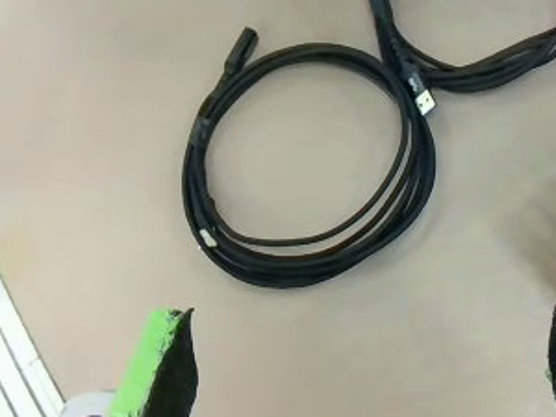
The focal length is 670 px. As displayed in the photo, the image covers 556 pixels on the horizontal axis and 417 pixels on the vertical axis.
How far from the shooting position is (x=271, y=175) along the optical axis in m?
0.445

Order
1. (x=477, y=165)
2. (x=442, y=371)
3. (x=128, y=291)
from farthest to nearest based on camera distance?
(x=128, y=291)
(x=477, y=165)
(x=442, y=371)

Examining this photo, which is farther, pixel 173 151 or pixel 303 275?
pixel 173 151

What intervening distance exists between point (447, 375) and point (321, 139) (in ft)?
0.566

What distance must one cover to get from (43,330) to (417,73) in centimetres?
31.6

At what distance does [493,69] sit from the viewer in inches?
16.08

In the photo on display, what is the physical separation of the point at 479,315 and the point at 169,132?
24.8cm

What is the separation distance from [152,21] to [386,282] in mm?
277

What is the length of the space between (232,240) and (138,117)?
5.02 inches

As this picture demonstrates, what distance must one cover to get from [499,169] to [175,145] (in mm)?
224

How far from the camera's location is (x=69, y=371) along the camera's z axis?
44.5 cm

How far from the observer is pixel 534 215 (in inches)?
15.23

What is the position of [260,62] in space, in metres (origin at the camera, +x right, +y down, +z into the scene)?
(-0.013, -0.101, 0.458)

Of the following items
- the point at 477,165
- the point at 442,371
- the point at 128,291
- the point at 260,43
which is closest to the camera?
the point at 442,371

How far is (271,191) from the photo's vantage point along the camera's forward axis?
44.1 cm

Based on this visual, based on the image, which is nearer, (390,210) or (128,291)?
(390,210)

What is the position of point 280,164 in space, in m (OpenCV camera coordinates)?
(0.002, -0.029, 0.445)

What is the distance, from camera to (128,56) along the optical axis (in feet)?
1.670

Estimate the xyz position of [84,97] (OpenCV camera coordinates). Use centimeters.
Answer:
(-15.4, -8.4, 51.0)

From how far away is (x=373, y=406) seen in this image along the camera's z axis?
1.256 ft

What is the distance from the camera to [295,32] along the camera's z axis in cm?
47.2

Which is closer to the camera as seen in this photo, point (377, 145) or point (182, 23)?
point (377, 145)

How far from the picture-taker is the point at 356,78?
44.8cm
